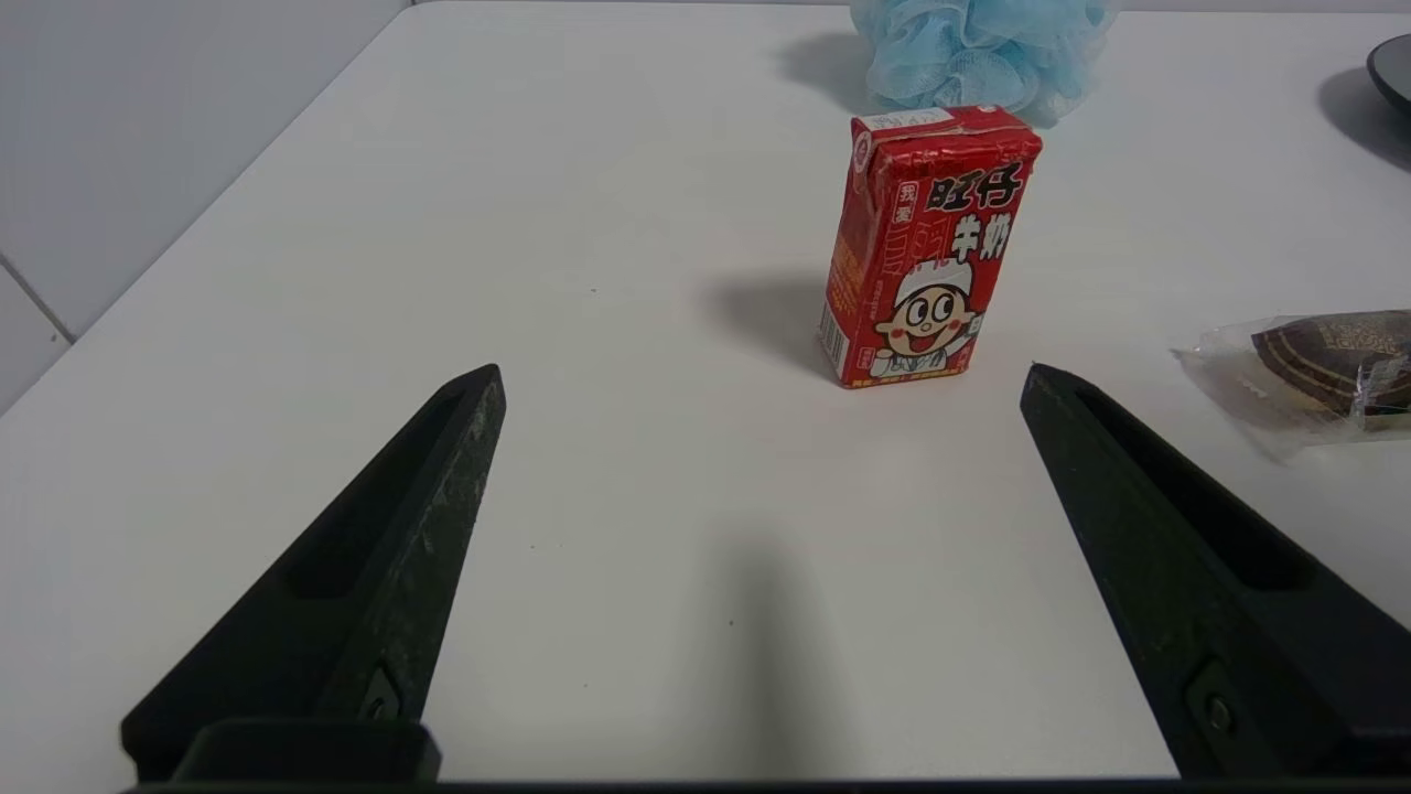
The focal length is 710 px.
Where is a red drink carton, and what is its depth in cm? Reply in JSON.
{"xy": [943, 161], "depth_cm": 19.3}
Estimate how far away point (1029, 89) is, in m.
0.370
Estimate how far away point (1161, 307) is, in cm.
28.2
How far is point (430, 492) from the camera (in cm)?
8.8
